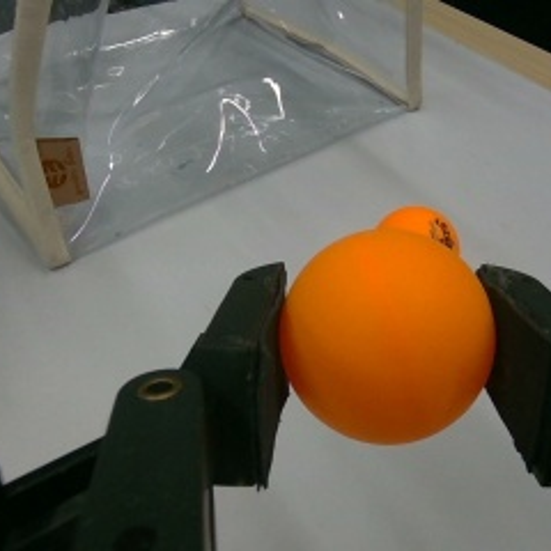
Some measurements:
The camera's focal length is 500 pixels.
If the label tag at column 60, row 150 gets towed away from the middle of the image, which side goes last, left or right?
right
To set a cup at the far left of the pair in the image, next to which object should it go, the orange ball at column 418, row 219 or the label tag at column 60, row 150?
the label tag
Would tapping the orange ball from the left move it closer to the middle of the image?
no
